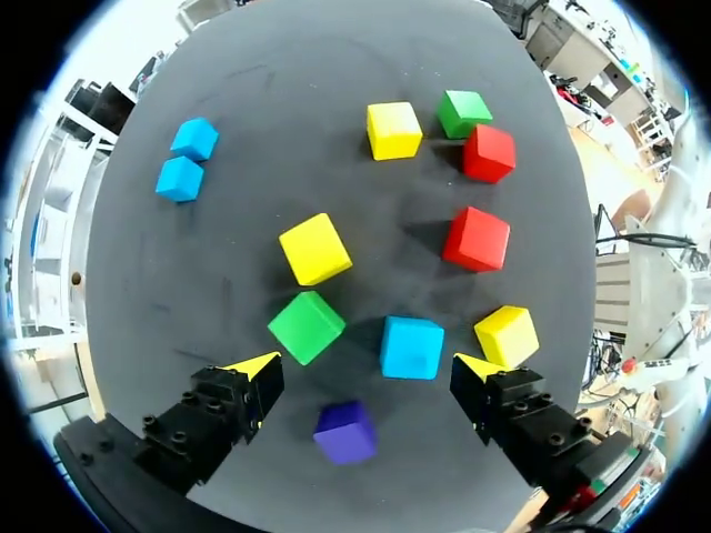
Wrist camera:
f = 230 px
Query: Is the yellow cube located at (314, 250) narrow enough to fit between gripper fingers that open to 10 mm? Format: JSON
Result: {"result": false}
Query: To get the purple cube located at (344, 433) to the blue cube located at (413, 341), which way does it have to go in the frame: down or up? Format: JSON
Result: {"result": "up"}
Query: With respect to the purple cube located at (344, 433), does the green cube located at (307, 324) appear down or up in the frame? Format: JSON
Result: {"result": "up"}
